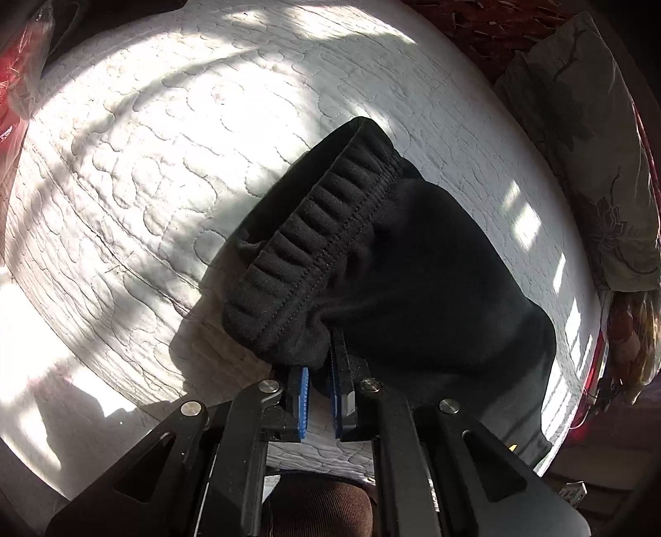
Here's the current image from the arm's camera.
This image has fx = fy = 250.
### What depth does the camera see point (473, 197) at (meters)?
The depth is 0.172 meters.

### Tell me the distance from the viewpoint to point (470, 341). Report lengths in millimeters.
It's about 134 millimeters away.

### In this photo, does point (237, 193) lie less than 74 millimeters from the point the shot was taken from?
no

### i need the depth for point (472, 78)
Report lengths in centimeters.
About 21.9 centimeters from the camera.

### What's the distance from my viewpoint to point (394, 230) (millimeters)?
I'd estimate 127 millimeters.

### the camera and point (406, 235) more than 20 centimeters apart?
no

